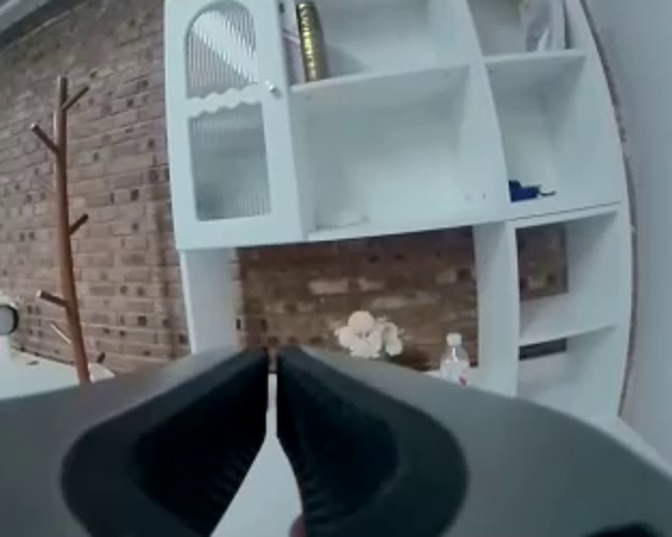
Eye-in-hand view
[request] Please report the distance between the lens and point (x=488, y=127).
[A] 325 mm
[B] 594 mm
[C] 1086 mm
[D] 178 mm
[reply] [B] 594 mm
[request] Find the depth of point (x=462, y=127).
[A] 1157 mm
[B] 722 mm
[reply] [B] 722 mm
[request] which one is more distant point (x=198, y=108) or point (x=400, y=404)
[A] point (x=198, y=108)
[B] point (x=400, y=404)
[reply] [A] point (x=198, y=108)
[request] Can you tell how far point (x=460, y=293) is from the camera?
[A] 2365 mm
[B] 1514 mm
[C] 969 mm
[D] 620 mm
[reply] [C] 969 mm
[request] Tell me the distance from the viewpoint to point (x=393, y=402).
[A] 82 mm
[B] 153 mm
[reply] [A] 82 mm
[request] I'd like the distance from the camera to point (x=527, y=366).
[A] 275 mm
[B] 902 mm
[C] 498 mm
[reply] [B] 902 mm
